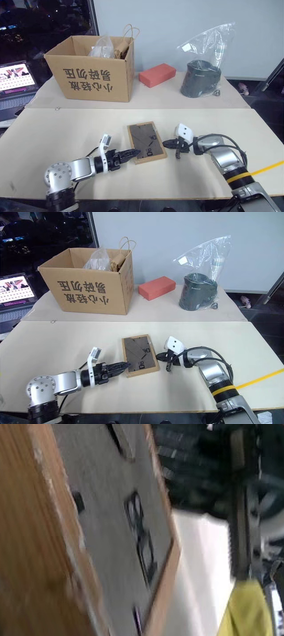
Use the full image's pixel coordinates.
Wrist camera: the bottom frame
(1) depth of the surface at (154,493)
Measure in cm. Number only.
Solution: 17.3
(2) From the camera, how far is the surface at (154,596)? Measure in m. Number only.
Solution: 0.149
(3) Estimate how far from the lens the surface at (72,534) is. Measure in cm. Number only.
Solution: 8.3
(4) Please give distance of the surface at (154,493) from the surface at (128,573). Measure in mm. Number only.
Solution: 55
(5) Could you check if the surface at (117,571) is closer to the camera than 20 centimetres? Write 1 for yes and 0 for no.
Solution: 1
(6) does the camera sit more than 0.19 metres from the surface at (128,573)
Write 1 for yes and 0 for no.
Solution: 0
